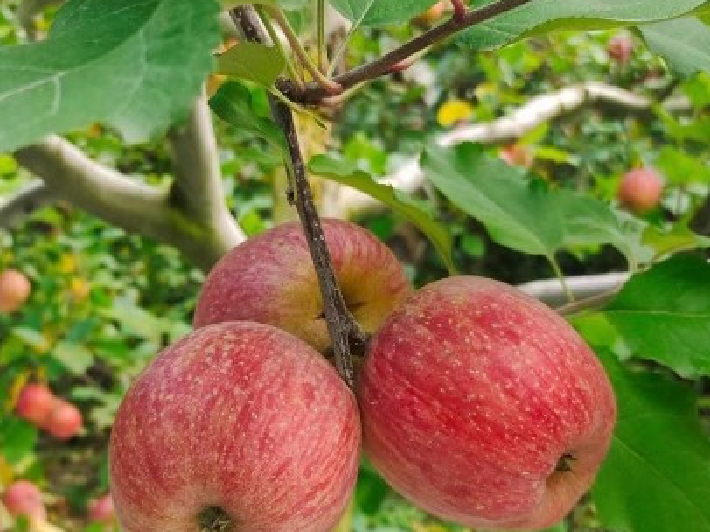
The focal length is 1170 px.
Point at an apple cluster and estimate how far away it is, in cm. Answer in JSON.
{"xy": [306, 433], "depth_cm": 33.3}
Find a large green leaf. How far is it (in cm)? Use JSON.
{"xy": [2, 90], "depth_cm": 22.9}
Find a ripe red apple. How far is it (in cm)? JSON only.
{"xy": [233, 459], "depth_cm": 33.3}
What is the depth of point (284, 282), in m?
0.392
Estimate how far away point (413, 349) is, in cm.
35.9
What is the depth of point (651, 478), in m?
0.419
